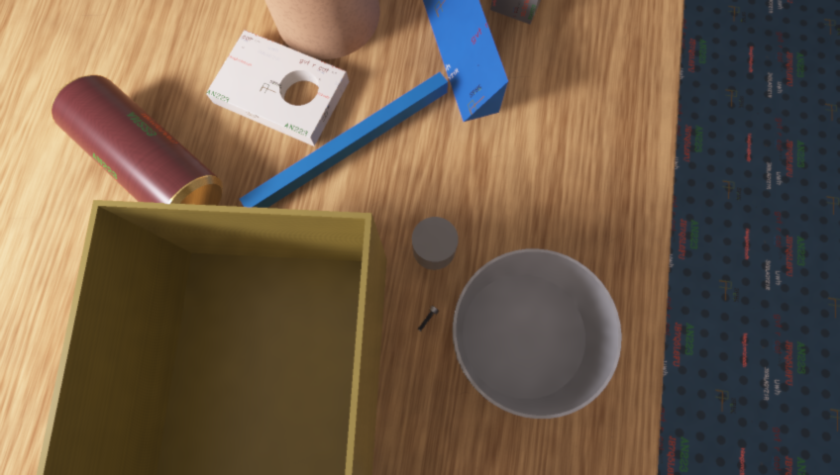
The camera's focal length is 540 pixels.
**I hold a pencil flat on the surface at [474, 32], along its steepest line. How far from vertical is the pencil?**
About 32 degrees.

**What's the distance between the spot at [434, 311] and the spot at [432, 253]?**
About 46 mm.

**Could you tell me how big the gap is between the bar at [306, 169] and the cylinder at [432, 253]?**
About 87 mm.

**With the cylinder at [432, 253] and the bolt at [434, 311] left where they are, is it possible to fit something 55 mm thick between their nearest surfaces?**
Nope.

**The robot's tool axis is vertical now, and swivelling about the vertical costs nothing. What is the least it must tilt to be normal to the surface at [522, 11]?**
About 90 degrees.

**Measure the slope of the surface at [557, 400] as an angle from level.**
About 75 degrees.

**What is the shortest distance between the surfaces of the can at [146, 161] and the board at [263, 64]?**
About 44 mm.

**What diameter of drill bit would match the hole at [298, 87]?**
About 32 mm.

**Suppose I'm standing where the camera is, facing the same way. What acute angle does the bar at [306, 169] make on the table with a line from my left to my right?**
About 35 degrees.

